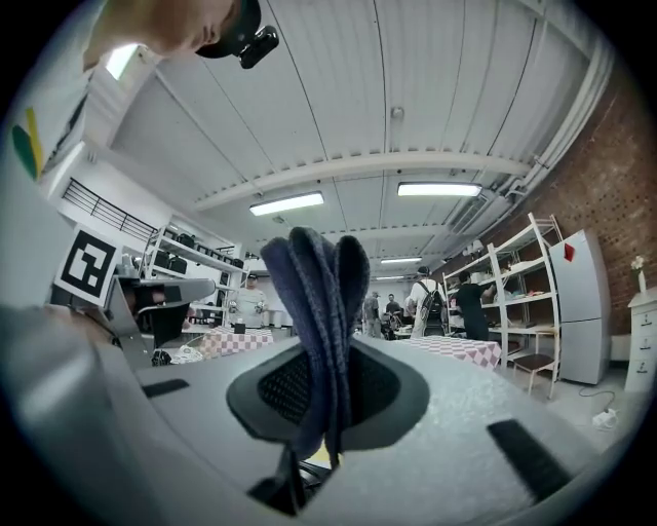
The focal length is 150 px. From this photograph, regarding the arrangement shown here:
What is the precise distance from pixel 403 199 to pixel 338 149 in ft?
4.916

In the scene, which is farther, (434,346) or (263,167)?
(263,167)

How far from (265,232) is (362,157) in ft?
9.305

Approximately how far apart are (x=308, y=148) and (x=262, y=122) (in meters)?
0.609

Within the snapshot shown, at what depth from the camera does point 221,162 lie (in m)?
1.672

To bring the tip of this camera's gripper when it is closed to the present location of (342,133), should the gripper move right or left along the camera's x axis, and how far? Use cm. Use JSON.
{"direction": "right", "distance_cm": 14.3}

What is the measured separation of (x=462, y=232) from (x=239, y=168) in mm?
4449

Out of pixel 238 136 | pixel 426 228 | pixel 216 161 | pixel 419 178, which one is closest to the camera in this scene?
pixel 238 136

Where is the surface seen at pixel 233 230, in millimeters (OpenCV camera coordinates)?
(-2395, -689, 3426)

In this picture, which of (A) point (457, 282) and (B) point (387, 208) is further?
(A) point (457, 282)

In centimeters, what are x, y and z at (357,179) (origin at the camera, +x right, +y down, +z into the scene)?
(40.5, -116.5, 210.4)

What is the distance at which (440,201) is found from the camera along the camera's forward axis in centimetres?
243.4

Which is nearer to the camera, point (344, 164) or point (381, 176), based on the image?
point (344, 164)

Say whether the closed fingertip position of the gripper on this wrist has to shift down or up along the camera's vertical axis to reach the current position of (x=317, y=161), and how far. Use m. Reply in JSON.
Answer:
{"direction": "up", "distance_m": 1.319}

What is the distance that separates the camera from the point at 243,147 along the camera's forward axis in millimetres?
1518

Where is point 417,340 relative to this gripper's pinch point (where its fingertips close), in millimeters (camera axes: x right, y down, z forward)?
(887, 777, 1222)

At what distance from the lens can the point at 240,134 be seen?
1.340 m

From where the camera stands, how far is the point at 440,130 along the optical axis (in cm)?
123.3

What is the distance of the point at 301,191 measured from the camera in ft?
7.723

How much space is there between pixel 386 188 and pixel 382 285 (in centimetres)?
389.0

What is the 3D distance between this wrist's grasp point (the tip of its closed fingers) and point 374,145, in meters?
2.105

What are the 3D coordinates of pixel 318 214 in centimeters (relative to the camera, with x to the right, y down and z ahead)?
(-22.4, -86.7, 294.6)

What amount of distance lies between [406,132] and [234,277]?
413.1 cm

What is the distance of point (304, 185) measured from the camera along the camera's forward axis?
7.305 ft

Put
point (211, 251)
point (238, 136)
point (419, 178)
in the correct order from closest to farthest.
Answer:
point (238, 136) → point (419, 178) → point (211, 251)

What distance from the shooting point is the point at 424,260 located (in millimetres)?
4502

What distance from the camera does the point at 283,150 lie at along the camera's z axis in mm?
1635
